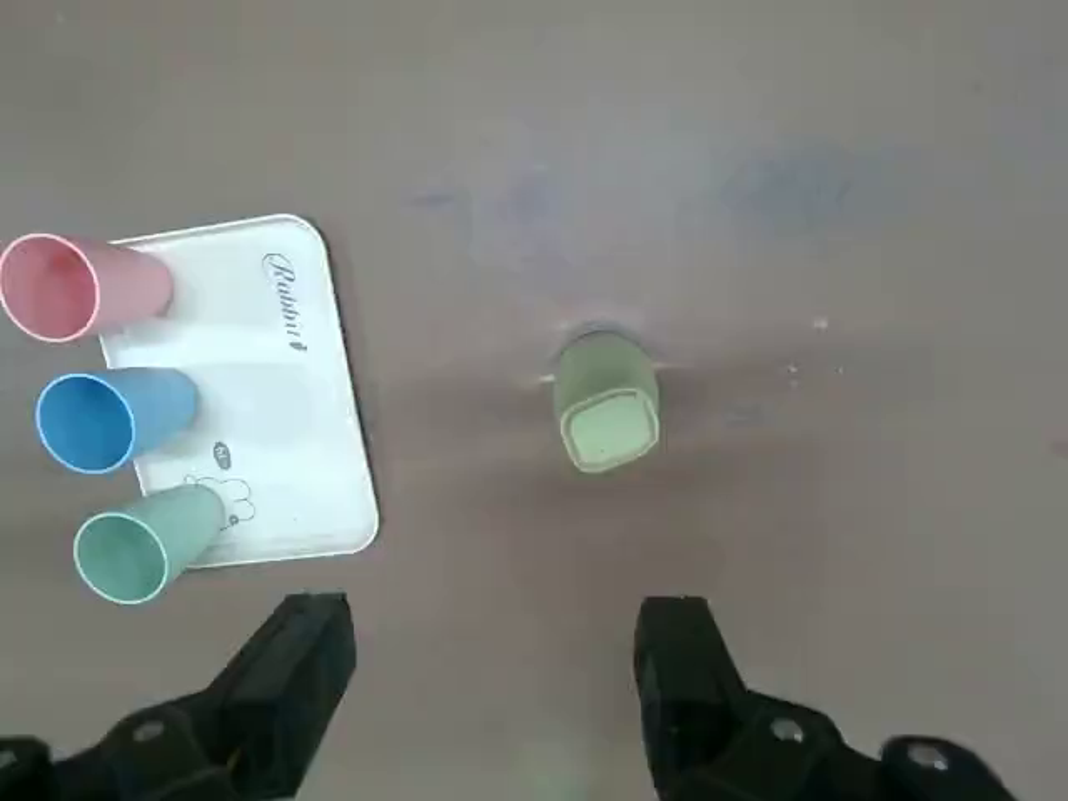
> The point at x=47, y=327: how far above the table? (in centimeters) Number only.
9.2
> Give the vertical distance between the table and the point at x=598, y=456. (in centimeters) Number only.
23.0
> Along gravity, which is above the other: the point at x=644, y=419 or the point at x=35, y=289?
point at x=644, y=419
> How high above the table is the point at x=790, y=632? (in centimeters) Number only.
0.0
